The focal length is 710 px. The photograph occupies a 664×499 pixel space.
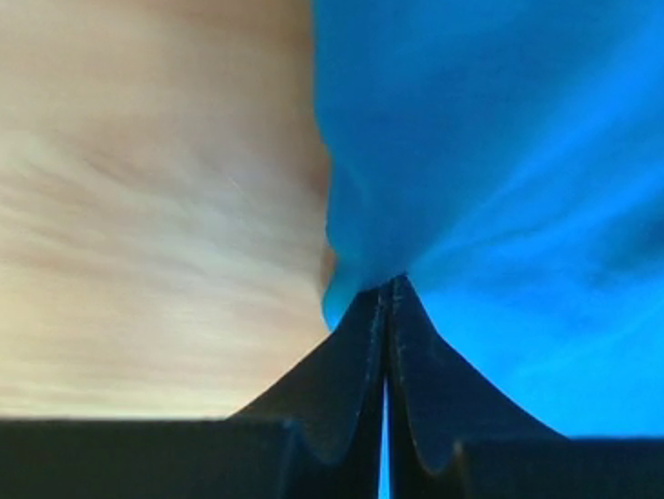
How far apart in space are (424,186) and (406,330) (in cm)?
2.8

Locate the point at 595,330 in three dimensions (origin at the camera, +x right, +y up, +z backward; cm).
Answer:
(6.5, -2.0, -17.2)

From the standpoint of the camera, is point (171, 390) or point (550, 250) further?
point (171, 390)

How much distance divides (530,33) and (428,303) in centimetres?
7.0

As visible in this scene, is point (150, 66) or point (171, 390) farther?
point (171, 390)

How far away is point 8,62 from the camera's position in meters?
0.098

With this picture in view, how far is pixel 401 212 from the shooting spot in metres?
0.129

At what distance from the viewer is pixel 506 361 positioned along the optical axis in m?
0.178

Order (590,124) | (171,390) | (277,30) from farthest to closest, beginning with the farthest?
(171,390)
(590,124)
(277,30)

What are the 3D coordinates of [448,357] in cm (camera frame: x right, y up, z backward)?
(1.6, -1.5, -10.0)

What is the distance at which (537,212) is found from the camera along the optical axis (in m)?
0.138

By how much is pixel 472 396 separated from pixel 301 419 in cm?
2.1

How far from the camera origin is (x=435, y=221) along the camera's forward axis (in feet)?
0.431

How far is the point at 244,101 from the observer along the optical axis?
0.355 feet

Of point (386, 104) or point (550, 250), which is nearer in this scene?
point (386, 104)

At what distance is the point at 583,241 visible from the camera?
151 millimetres

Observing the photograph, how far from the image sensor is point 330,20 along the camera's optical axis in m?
0.099

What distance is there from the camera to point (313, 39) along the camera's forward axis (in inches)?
3.98

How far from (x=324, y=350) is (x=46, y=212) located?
0.055 m

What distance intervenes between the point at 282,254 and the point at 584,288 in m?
0.072

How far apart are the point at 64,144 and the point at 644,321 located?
0.143m

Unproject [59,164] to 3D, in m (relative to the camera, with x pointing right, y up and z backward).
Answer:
(-0.043, 0.013, -0.114)

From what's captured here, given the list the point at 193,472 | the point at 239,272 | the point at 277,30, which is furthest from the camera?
the point at 239,272
